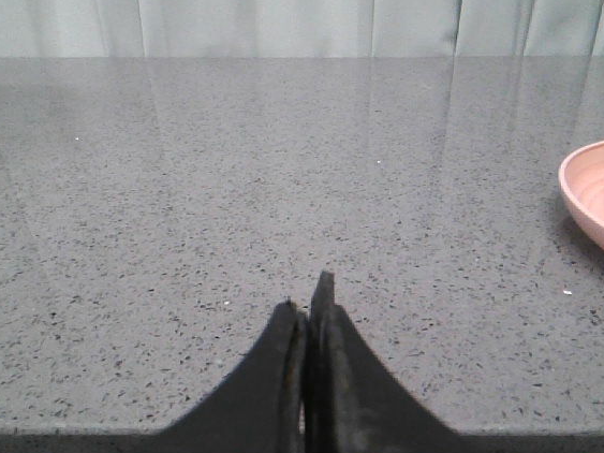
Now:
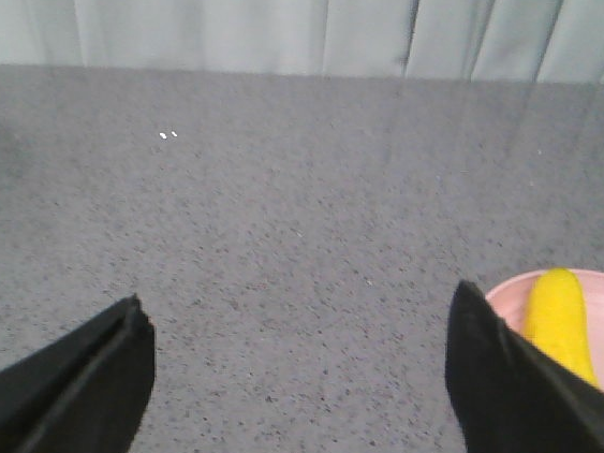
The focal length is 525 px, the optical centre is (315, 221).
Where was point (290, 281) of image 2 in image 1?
[351, 166]
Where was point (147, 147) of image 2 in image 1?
[203, 95]
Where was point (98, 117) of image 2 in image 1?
[157, 81]
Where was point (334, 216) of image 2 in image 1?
[393, 129]
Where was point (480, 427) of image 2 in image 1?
on the gripper
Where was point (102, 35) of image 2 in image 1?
[163, 26]
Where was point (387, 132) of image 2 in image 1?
[442, 84]
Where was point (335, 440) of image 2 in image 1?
[413, 264]
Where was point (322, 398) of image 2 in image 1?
[395, 237]
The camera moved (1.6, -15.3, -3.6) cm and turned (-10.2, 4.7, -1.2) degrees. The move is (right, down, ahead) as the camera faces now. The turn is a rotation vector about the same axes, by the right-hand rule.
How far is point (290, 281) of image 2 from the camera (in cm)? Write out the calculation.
Same point in image 1: (351, 166)
Lens distortion: small
Corrected for the turn = (351, 166) rotated by (10.2, -4.7, 1.2) degrees = (310, 69)
Disparity in y = 69 - 281 = -212 px
Pixels from centre = 69 - 221 = -152 px
Depth = (focal length * move down - pixels from centre * move ahead) / disparity = (525 * (-15.3) - (-152) * (-3.6)) / (-212) = (-8032.5 - 547.2) / (-212) = -8579.7 / (-212) = 40.5 cm
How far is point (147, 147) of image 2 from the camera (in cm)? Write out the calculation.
Same point in image 1: (203, 95)
Lens distortion: small
Corrected for the turn = (203, 95) rotated by (10.2, -4.7, 1.2) degrees = (152, -17)
Disparity in y = -17 - 147 = -164 px
Pixels from centre = -17 - 221 = -238 px
Depth = (focal length * move down - pixels from centre * move ahead) / disparity = (525 * (-15.3) - (-238) * (-3.6)) / (-164) = (-8032.5 - 856.8) / (-164) = -8889.3 / (-164) = 54.2 cm
